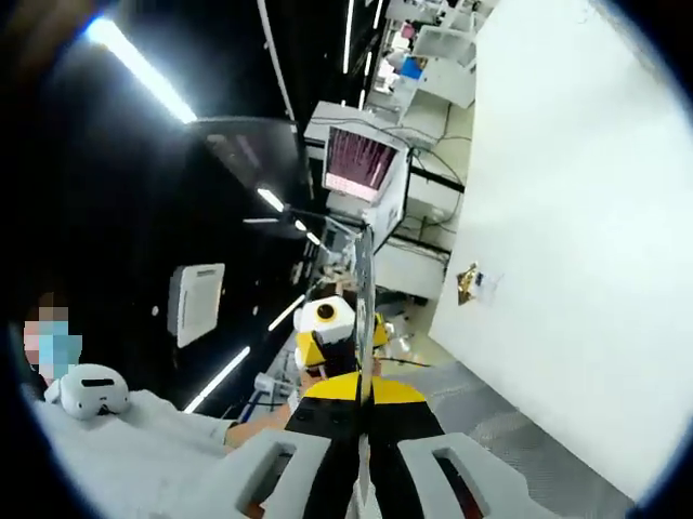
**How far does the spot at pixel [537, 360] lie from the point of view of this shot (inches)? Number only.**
6.8

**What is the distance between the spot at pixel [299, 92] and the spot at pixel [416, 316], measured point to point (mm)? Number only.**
4171

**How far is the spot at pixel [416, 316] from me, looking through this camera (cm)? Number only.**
233.0

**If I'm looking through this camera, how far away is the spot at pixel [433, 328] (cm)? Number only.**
45.0

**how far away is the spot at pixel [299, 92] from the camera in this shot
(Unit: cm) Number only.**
310.6

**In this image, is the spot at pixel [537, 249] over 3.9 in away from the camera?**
Yes

